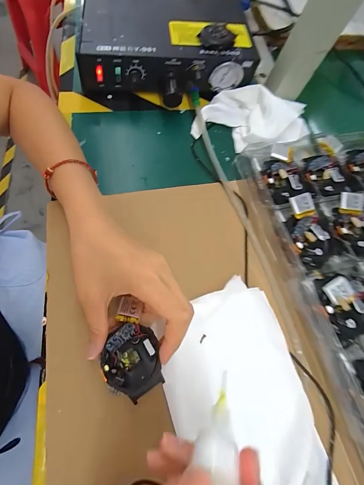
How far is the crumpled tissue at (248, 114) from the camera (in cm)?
35.4
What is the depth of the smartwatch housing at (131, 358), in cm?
21.2
